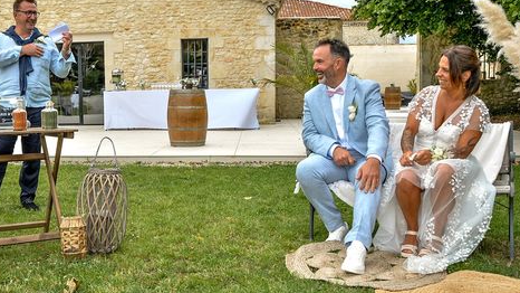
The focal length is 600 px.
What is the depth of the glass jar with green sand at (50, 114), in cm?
425.0
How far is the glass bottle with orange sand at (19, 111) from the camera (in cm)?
417.2
